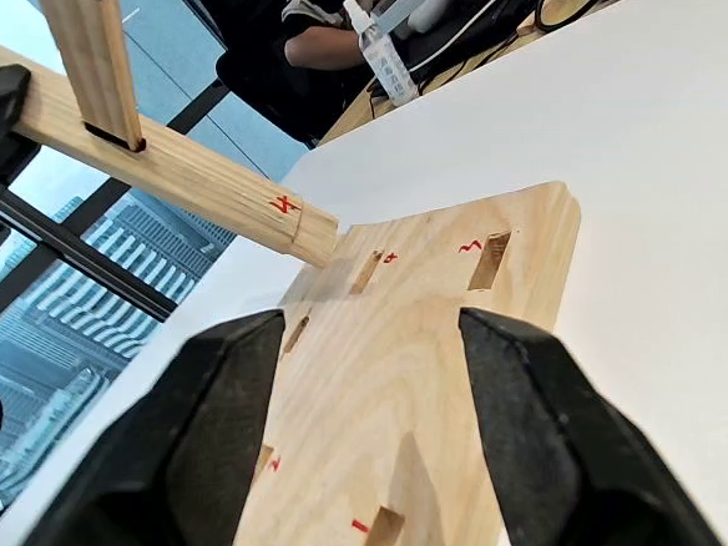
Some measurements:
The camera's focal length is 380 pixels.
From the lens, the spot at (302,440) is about 182 mm away.
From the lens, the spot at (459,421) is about 140 mm away.
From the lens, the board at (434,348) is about 170 mm away.
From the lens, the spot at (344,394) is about 186 mm away.
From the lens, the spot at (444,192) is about 307 mm away.
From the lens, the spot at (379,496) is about 138 mm away.
